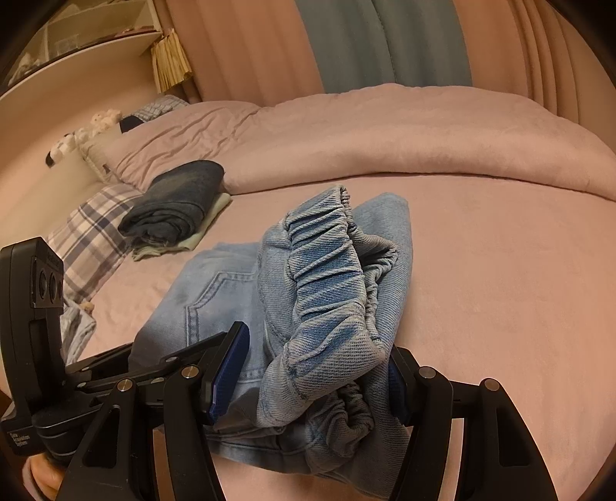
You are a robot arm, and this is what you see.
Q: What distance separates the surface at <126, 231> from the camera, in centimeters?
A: 39.9 centimeters.
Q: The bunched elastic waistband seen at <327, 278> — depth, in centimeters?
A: 9.7 centimeters.
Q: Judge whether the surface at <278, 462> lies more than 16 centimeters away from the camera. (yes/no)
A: No.
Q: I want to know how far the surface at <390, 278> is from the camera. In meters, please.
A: 0.113 meters.
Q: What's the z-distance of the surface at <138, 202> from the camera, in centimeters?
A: 43.2 centimeters.
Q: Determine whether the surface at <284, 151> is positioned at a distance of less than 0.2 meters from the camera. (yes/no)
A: No.
